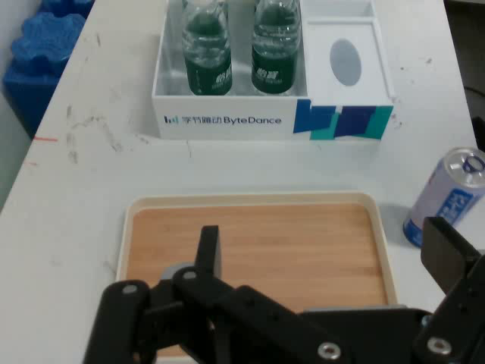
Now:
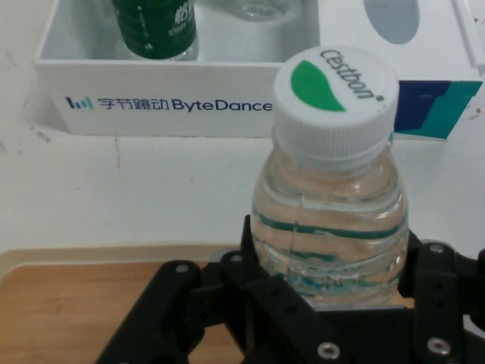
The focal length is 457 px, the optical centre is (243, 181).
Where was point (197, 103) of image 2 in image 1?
[238, 119]
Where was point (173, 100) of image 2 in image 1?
[225, 117]
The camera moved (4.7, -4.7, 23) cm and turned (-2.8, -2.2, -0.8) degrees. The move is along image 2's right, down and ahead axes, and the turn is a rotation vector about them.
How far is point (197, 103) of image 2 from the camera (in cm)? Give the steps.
Same point in image 1: (238, 119)
Lens distortion: small
With the camera's turn undone = (238, 119) rotated by (2.8, 2.2, 0.8) degrees = (257, 96)
Disparity in x = 257 − 197 = 60 px
Pixels from centre = 257 − 243 = 14 px
Depth = (focal length × move right − pixels from centre × move ahead) ÷ disparity = (457 × 4.7 − 14 × 23) ÷ 60 = (2147.9 − 322) ÷ 60 = 1825.9 ÷ 60 = 30.4 cm
